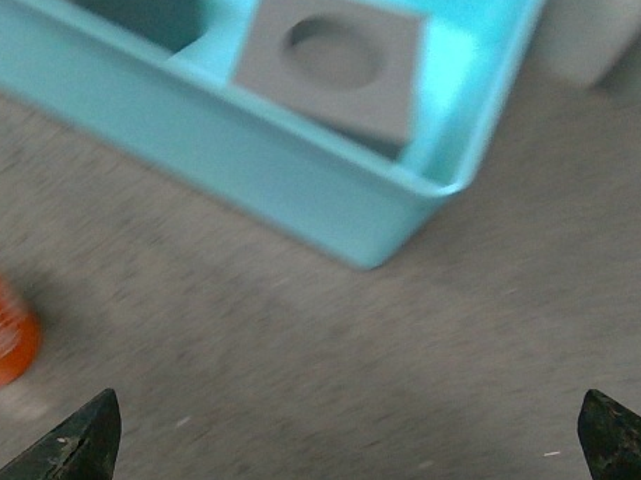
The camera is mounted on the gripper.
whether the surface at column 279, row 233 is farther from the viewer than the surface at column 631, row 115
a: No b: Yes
a
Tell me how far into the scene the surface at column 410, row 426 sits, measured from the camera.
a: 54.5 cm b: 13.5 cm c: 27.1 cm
c
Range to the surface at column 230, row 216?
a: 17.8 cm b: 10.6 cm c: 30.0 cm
c
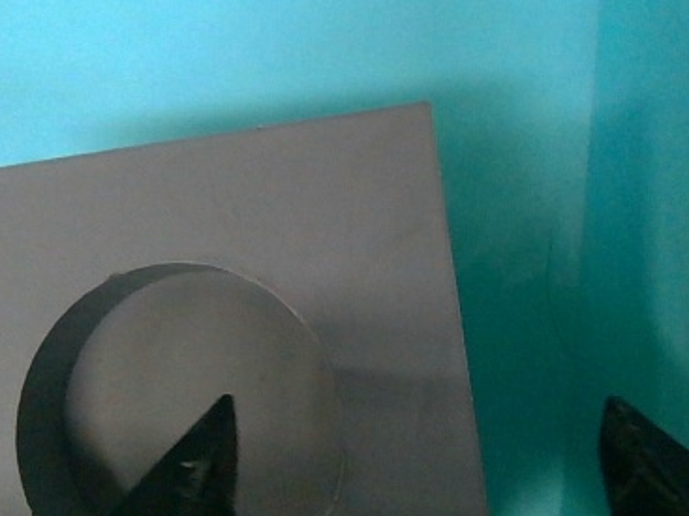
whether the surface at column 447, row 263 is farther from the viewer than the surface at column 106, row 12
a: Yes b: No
b
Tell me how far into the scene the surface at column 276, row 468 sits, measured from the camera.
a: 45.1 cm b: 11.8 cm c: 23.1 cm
b
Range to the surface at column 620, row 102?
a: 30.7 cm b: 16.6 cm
b
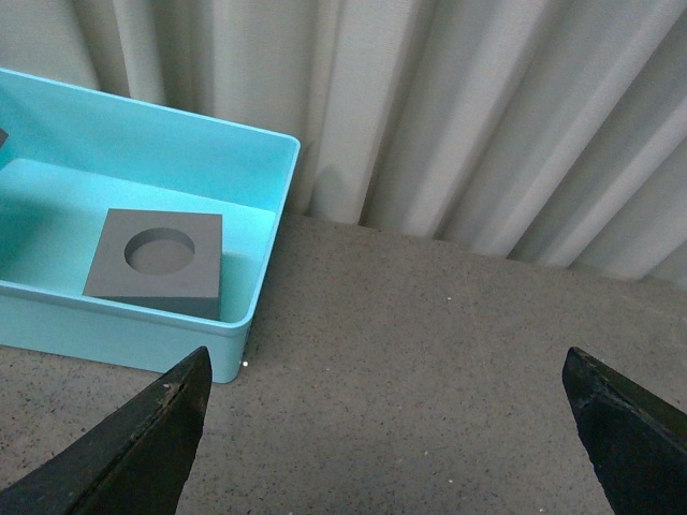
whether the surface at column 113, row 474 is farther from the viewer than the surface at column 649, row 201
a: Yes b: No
b
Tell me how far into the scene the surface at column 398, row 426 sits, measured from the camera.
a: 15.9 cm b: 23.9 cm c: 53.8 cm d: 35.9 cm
d
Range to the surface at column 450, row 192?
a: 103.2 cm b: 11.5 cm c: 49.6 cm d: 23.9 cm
c
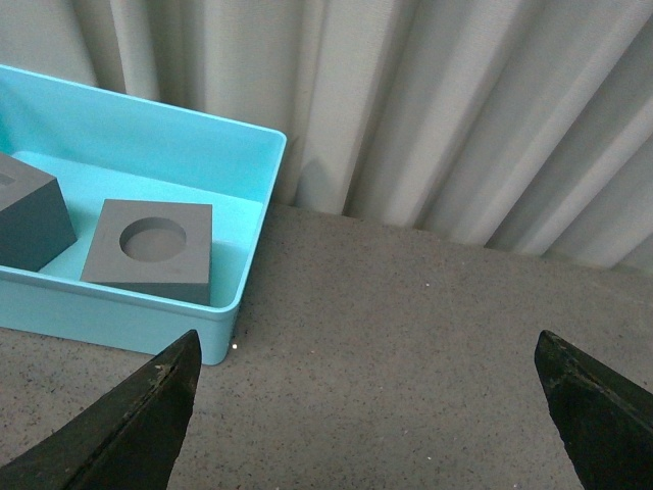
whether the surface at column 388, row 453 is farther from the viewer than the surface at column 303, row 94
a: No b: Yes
a
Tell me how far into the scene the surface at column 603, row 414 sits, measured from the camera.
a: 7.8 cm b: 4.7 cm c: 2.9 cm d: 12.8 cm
a
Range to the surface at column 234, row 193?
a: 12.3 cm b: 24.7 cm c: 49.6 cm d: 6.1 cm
c
